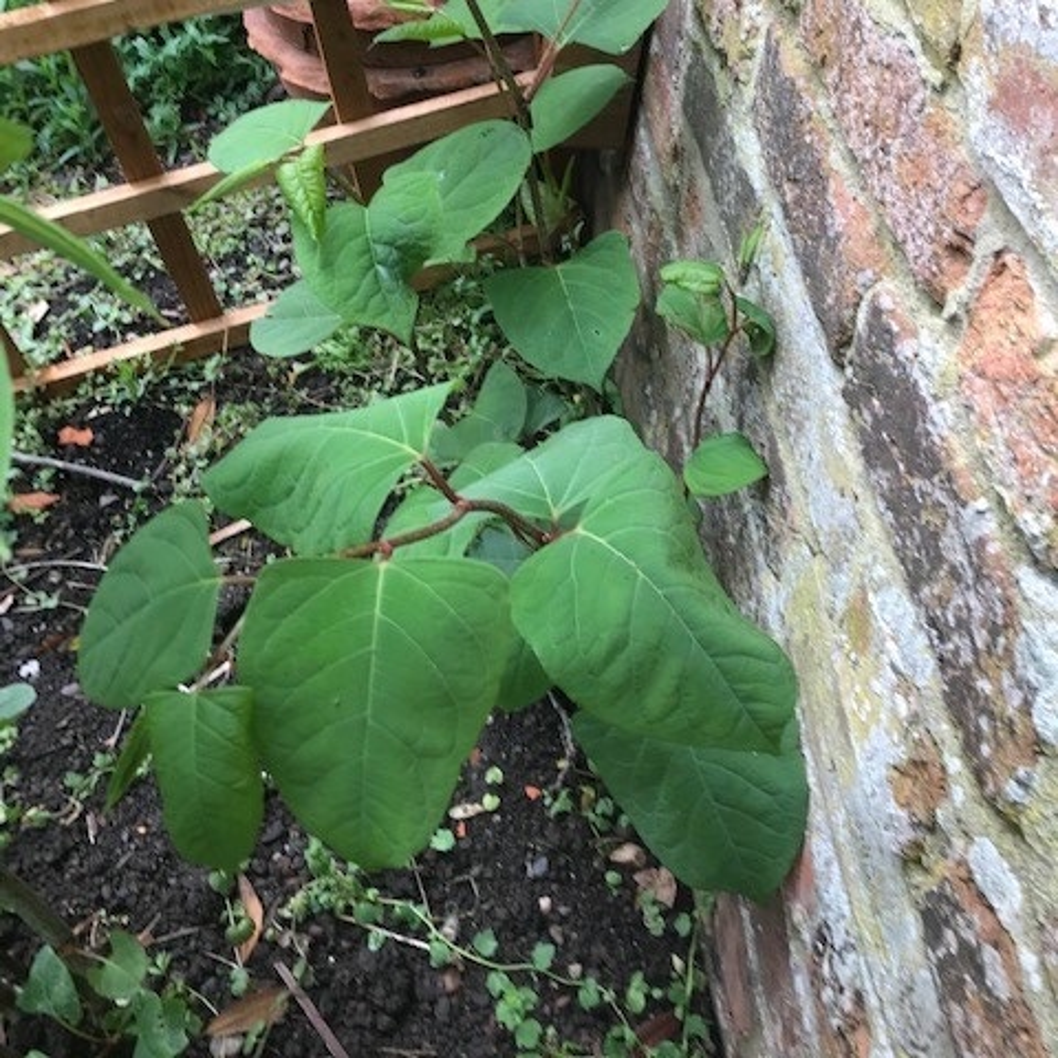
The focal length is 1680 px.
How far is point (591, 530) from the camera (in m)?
0.665
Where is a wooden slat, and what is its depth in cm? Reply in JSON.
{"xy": [144, 168], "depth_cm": 102.0}
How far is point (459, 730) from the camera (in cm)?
61.3
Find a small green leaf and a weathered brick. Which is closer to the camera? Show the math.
Small green leaf: at (325, 470), depth ≈ 68.3 cm
Weathered brick: at (942, 547), depth ≈ 59.8 cm
Comparison: 59.8 < 68.3
Answer: weathered brick
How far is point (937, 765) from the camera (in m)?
0.610
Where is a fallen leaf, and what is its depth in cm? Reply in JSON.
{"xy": [254, 918], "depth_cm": 88.9}
